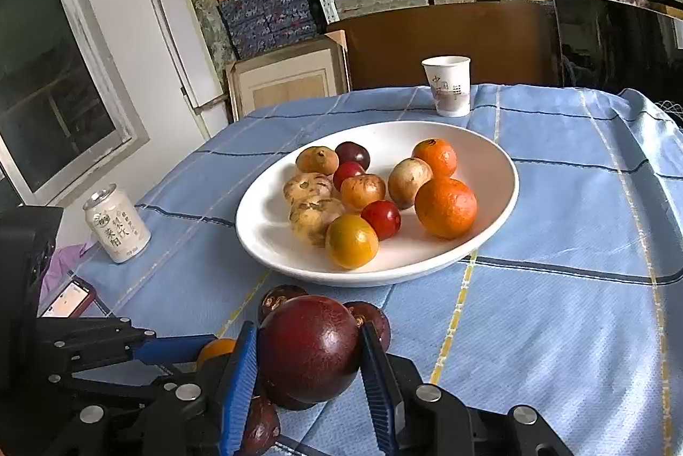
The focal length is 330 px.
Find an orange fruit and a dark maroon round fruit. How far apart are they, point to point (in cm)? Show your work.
Orange fruit: pixel (446, 204), depth ≈ 21.5 cm
Dark maroon round fruit: pixel (309, 340), depth ≈ 10.8 cm
Gap across the image ≈ 11.3 cm
Depth gap = 21.5 − 10.8 = 10.7 cm
Distance = √(gap across the image² + depth gap²) = √(11.3² + 10.7²) = 15.6 cm
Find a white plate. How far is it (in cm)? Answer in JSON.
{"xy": [413, 252], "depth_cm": 23.8}
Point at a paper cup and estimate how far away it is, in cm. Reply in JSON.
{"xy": [449, 70], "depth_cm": 38.1}
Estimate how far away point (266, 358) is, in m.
0.11
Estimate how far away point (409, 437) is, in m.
0.07
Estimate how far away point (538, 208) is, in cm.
23.9
